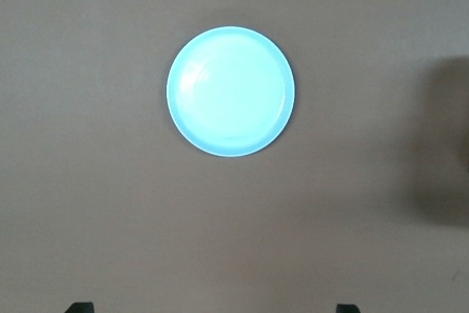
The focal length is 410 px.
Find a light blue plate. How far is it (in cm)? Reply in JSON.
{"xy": [231, 90], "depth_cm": 60.0}
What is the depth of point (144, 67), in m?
0.604
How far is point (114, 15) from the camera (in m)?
0.592
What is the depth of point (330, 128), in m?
0.614
